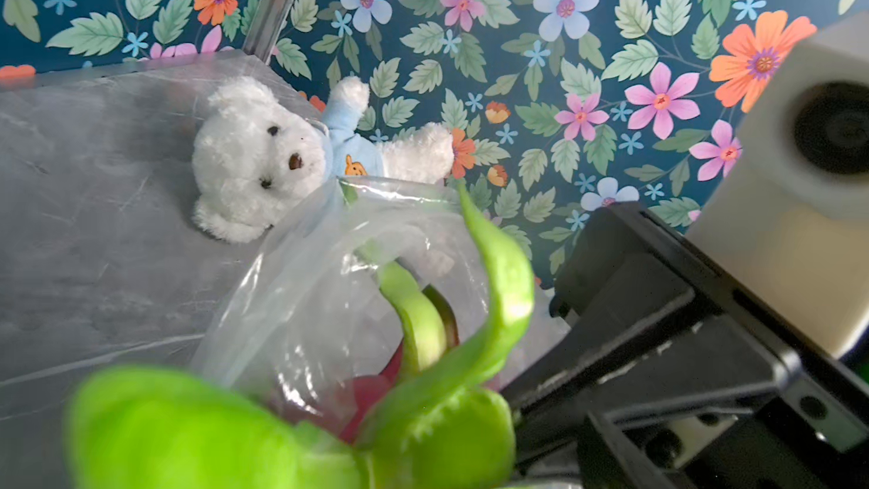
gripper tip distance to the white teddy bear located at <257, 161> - 12.7 inches.
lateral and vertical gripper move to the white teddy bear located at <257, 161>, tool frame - Left 6.4 inches / down 1.5 inches.
